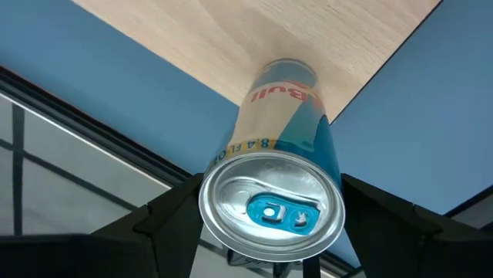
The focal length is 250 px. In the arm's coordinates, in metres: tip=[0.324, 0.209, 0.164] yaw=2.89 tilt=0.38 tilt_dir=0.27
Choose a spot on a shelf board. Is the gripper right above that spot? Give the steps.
Shelf board: pixel (308, 31)
Going straight down, the gripper lands at: (271, 184)
Offset right in the picture ≈ -0.004 m
Offset up in the picture ≈ 0.051 m
Picture right, in the arm's axes = (cos(yaw), sin(yaw)) = (cos(2.89), sin(2.89)) = (-0.969, 0.249)
Picture up, in the arm's axes = (-sin(yaw), cos(yaw)) = (-0.249, -0.969)
Move = offset right * picture right + offset up * picture up = -0.004 * (-0.969, 0.249) + 0.051 * (-0.249, -0.969) = (-0.009, -0.050) m
New position = tip + move = (0.324, 0.209) + (-0.009, -0.050) = (0.315, 0.159) m
Length of the move = sqrt((-0.009)^2 + (-0.050)^2) = 0.051 m
Lined up (within 0.02 m)? 0.051 >= 0.02, so no
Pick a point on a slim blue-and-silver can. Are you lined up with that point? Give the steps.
Slim blue-and-silver can: pixel (285, 116)
Going straight down, the gripper lands at: (271, 184)
Offset right in the picture ≈ 0.001 m
Offset up in the picture ≈ 0.027 m
Picture right, in the arm's axes = (cos(yaw), sin(yaw)) = (cos(2.89), sin(2.89)) = (-0.969, 0.249)
Picture up, in the arm's axes = (-sin(yaw), cos(yaw)) = (-0.249, -0.969)
Move = offset right * picture right + offset up * picture up = 0.001 * (-0.969, 0.249) + 0.027 * (-0.249, -0.969) = (-0.008, -0.026) m
New position = tip + move = (0.324, 0.209) + (-0.008, -0.026) = (0.316, 0.183) m
Length of the move = sqrt((-0.008)^2 + (-0.026)^2) = 0.027 m
Lined up (within 0.02 m)? 0.027 >= 0.02, so no
